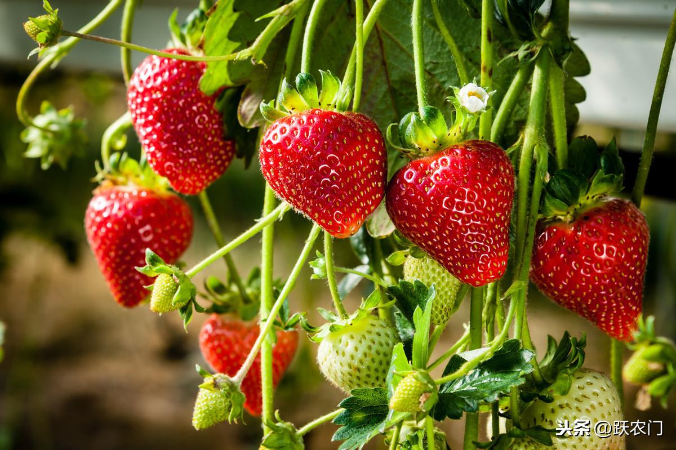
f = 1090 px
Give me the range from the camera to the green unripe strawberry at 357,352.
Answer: About 30.1 cm.
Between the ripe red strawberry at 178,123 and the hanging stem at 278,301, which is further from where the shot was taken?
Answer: The more distant is the ripe red strawberry.
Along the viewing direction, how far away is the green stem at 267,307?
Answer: About 32.1 cm.
